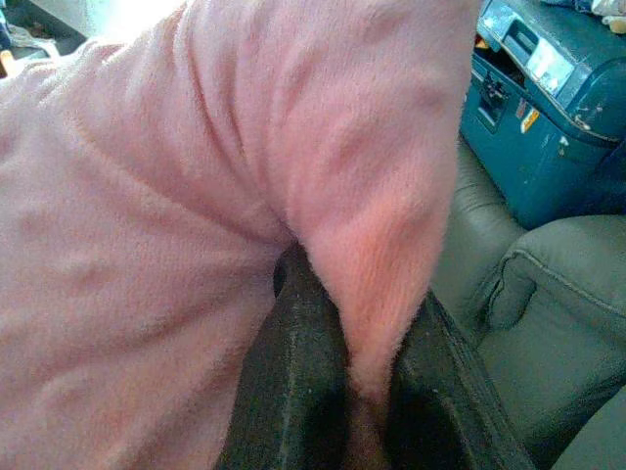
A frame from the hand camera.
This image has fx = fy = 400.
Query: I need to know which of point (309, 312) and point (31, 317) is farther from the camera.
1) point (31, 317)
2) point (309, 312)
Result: 1) point (31, 317)
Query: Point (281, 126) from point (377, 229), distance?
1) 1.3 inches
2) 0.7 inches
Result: 1) 1.3 inches
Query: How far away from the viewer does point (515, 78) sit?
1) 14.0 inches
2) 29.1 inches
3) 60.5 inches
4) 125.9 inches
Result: 2) 29.1 inches
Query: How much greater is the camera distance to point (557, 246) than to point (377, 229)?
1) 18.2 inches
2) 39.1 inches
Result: 1) 18.2 inches
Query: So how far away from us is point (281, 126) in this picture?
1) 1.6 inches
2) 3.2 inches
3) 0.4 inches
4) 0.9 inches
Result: 2) 3.2 inches
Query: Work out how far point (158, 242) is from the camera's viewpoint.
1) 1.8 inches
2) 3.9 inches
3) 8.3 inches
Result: 2) 3.9 inches
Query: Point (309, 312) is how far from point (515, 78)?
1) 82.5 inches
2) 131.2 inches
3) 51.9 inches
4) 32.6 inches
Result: 4) 32.6 inches
